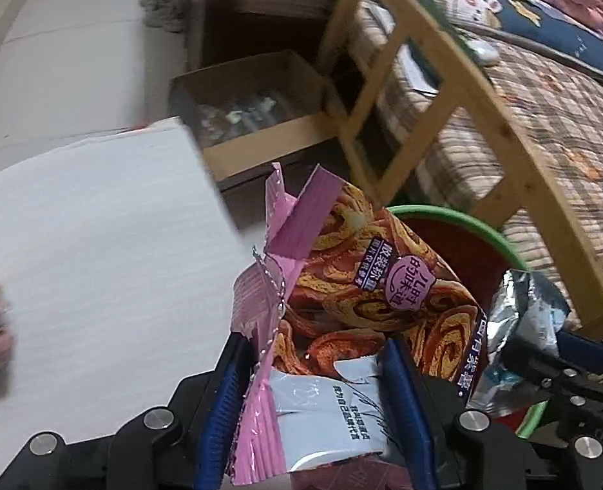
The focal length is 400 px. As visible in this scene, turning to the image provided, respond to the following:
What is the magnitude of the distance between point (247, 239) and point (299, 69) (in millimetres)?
393

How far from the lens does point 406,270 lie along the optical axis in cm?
11.9

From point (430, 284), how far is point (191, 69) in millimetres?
971

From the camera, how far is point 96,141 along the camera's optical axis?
34.6 cm

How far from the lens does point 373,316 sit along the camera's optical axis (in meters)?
0.12

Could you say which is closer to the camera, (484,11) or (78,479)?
(78,479)

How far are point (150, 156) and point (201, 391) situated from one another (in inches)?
12.42

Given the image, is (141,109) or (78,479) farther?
(141,109)

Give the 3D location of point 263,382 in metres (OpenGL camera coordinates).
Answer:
(-0.009, -0.034, -0.094)

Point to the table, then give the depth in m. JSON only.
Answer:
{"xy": [92, 266], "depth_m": 0.288}

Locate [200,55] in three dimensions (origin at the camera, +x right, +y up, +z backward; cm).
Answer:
(-22.0, 40.7, -76.9)

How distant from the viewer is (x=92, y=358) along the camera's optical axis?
0.834ft

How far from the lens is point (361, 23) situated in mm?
684

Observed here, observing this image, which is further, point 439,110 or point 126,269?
point 439,110

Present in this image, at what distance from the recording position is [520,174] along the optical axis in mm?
395

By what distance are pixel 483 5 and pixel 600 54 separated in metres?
0.73

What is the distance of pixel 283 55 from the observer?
31.97 inches

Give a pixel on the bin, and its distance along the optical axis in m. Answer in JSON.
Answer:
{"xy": [446, 221], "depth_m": 0.369}

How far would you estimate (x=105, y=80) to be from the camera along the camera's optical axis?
101.3 centimetres
